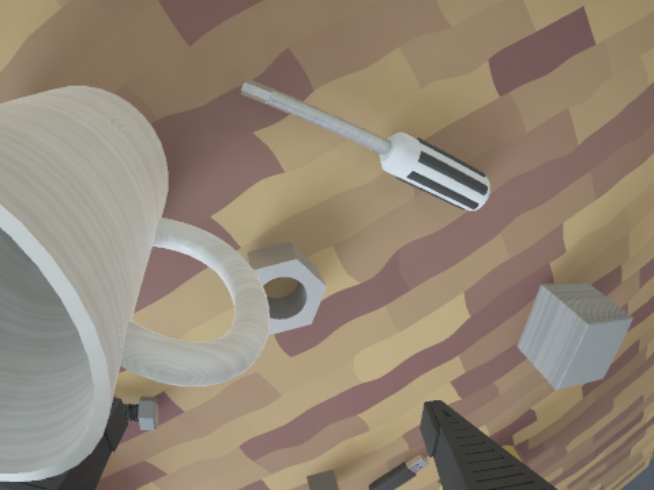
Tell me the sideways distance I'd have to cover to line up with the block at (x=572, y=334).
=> right 0.152 meters
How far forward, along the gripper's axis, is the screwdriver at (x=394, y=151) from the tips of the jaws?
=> approximately 0.053 meters
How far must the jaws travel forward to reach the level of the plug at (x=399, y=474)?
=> approximately 0.093 meters
